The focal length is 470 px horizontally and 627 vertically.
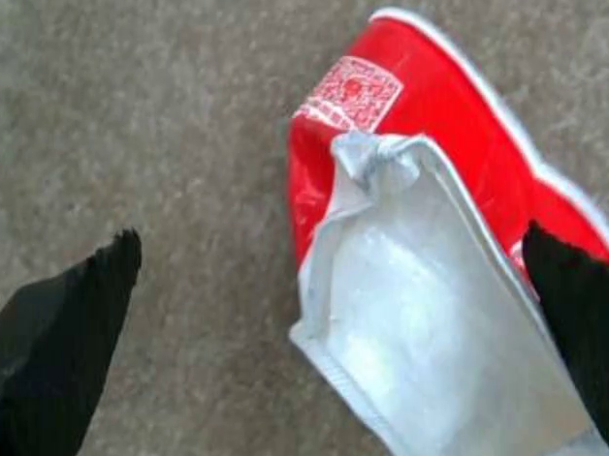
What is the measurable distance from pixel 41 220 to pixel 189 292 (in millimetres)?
56

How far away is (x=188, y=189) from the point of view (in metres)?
0.18

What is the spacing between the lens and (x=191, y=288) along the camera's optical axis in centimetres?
16.7

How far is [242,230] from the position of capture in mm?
175

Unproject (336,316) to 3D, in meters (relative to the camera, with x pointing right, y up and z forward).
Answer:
(0.011, -0.023, 0.161)

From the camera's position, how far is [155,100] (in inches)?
7.16

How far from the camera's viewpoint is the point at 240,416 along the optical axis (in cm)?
16.0

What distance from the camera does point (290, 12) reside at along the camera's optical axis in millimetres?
201

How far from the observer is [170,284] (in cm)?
16.7

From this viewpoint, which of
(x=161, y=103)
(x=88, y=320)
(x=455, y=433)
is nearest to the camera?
(x=88, y=320)

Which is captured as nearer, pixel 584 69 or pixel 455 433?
pixel 455 433

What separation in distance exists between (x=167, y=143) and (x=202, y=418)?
0.254ft

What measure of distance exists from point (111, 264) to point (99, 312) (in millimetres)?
10

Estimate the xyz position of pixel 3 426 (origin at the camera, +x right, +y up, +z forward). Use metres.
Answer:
(-0.046, -0.023, 0.070)

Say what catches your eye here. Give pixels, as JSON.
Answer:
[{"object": "red-white packet", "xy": [432, 308]}]

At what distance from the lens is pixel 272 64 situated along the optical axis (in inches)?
7.62

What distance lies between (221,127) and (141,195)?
0.119 ft

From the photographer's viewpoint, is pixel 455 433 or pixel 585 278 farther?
pixel 455 433
